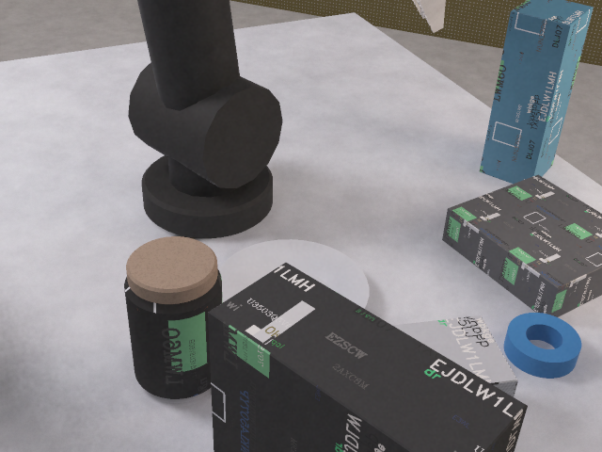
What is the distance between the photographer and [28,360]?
67.2 centimetres

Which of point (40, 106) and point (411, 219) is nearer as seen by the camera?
point (411, 219)

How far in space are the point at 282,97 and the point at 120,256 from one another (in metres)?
0.404

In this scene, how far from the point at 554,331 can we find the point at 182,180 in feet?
1.300

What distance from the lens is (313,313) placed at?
421 mm

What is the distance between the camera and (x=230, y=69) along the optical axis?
757mm

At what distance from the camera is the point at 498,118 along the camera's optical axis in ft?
2.971

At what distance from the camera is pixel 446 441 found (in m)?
0.354

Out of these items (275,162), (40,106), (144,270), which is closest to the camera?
(144,270)

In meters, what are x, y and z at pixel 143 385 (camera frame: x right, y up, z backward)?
(-0.129, -0.130, -0.640)

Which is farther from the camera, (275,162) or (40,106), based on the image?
(40,106)

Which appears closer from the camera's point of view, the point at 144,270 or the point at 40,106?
the point at 144,270

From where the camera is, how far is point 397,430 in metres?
0.357

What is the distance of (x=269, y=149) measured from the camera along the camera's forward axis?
82.2 centimetres

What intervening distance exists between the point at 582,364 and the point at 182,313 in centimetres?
35.8

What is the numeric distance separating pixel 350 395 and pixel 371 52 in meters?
0.943

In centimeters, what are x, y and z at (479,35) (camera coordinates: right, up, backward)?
(66.5, 71.0, -292.6)

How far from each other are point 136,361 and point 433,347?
0.772ft

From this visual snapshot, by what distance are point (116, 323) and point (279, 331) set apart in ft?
1.132

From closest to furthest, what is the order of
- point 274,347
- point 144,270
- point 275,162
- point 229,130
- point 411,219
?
point 274,347, point 144,270, point 229,130, point 411,219, point 275,162

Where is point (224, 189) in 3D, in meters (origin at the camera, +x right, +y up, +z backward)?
(-0.081, 0.038, -0.826)

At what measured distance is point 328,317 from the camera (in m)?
0.418

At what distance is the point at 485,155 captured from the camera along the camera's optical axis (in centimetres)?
93.8
